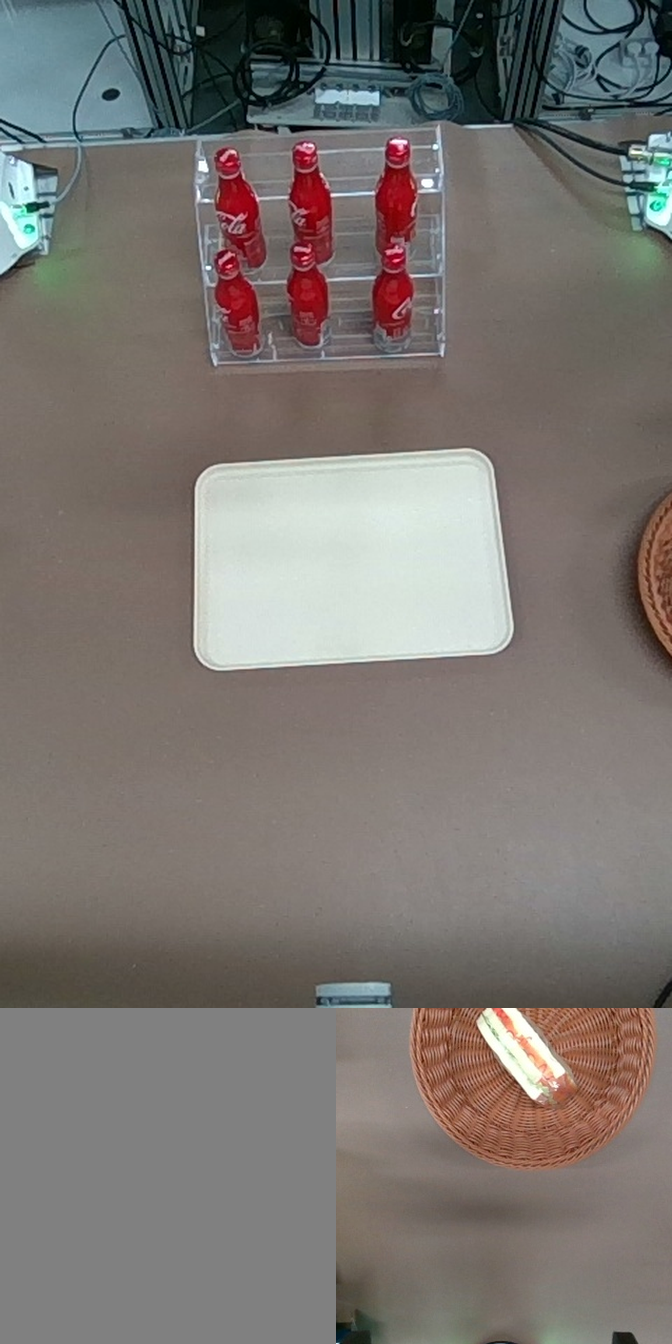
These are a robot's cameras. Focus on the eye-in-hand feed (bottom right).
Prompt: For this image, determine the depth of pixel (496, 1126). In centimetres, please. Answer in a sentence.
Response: Along the camera's viewing axis, pixel (496, 1126) is 57.5 centimetres out.

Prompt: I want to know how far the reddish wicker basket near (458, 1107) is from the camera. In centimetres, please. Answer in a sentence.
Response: The camera sees the reddish wicker basket near (458, 1107) at a depth of 56.0 centimetres.

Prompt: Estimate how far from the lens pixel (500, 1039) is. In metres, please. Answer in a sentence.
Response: Looking through the camera, pixel (500, 1039) is about 0.480 metres away.

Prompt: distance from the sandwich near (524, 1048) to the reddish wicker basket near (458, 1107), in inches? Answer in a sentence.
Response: In the real scene, the sandwich near (524, 1048) and the reddish wicker basket near (458, 1107) are separated by 5.5 inches, point to point.

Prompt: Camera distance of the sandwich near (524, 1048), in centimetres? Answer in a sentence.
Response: The camera sees the sandwich near (524, 1048) at a depth of 45.7 centimetres.

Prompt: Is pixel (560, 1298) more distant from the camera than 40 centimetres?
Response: Yep.

